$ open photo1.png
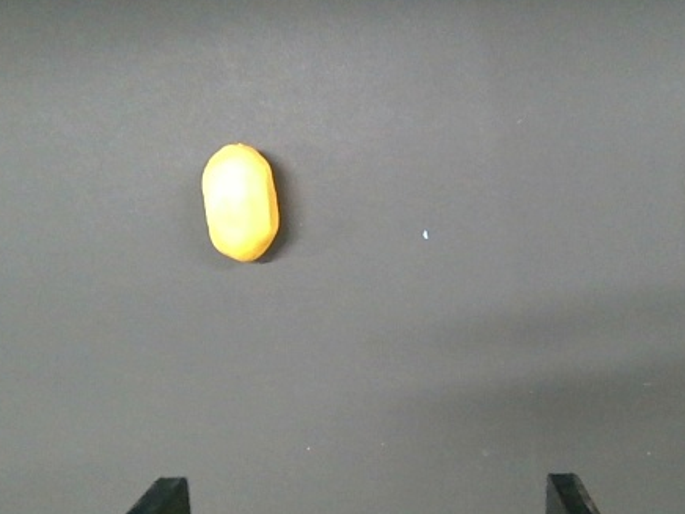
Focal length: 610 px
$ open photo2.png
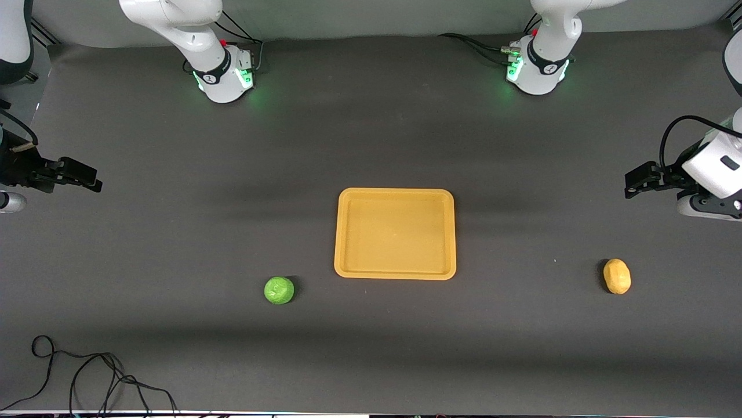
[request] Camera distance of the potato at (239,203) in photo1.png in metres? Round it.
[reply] 0.47 metres.
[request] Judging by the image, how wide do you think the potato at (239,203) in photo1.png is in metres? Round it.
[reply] 0.06 metres.
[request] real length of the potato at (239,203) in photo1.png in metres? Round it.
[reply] 0.09 metres.
